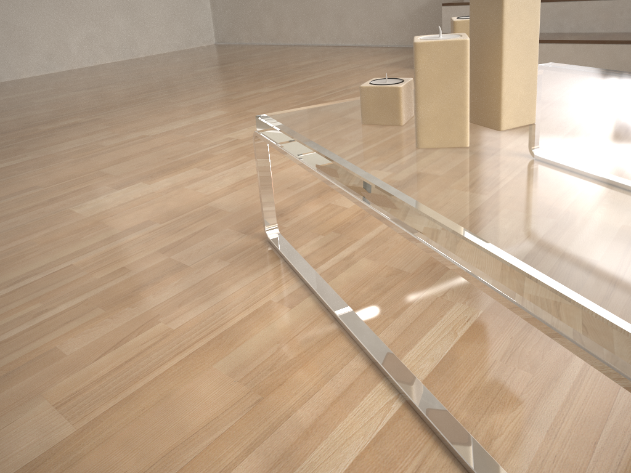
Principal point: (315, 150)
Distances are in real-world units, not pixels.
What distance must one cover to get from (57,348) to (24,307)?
16 centimetres

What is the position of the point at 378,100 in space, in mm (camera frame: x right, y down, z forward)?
(93, -75, 806)

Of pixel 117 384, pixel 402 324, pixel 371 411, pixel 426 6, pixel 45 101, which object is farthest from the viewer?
pixel 426 6

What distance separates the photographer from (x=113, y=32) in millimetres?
4081

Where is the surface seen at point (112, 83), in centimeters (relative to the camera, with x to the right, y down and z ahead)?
(-116, -38, 309)

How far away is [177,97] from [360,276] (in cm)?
185

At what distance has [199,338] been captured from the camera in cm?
76

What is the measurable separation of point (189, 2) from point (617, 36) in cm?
339

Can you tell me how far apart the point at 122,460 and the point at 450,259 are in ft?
1.34

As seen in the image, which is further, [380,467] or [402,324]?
[402,324]

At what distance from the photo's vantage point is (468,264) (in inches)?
18.0

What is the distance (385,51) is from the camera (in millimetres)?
3441

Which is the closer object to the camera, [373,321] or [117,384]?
[117,384]

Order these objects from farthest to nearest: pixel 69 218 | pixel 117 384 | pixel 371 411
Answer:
pixel 69 218, pixel 117 384, pixel 371 411

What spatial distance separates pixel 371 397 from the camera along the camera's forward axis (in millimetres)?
628

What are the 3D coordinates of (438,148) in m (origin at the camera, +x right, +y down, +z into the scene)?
(0.16, 0.00, 0.69)

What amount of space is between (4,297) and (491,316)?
788mm

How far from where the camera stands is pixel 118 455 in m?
0.58

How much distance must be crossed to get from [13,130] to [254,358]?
1.85 meters

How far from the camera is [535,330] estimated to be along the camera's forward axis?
0.72 meters

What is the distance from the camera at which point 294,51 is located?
3827 mm

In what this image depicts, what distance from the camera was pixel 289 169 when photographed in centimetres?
142

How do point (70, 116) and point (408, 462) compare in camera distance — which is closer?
point (408, 462)
